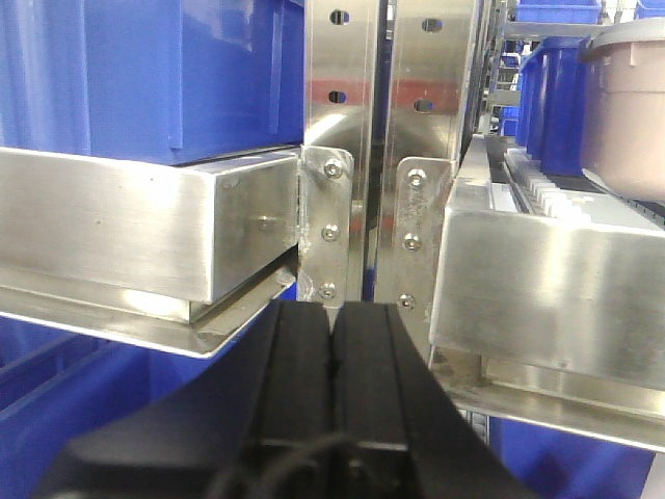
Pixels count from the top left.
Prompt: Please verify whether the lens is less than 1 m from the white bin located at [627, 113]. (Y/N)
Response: Y

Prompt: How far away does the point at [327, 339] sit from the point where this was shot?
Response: It's about 9.9 cm away.

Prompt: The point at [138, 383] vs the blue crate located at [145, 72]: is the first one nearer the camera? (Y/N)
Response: N

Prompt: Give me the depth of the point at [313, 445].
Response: Looks like 6.9 cm.

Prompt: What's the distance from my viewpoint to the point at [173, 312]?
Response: Maybe 29.2 cm.

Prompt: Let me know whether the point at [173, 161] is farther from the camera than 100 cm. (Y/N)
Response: N

